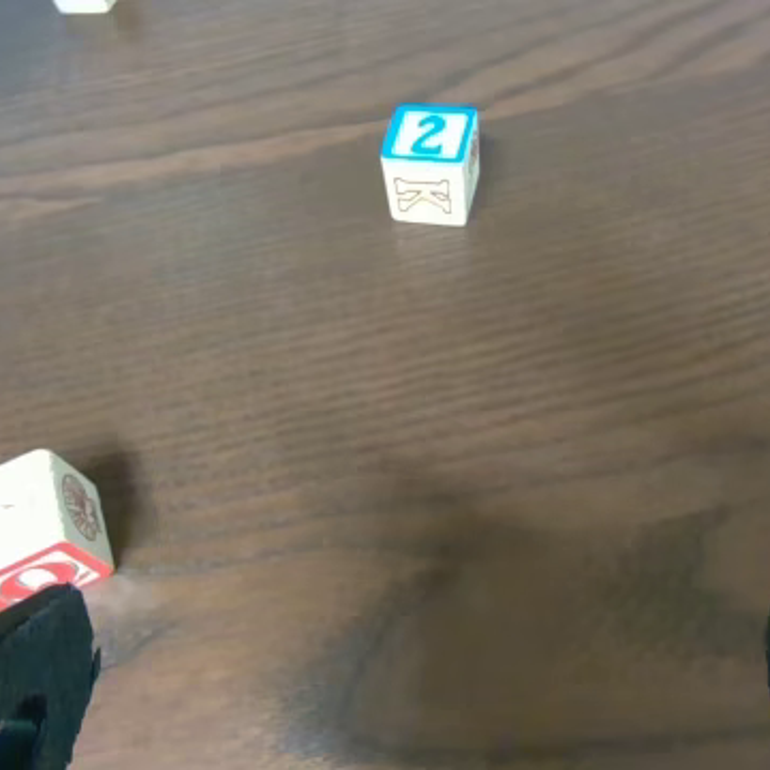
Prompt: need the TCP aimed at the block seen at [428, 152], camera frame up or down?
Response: up

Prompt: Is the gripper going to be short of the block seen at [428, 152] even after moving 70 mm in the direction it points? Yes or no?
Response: yes

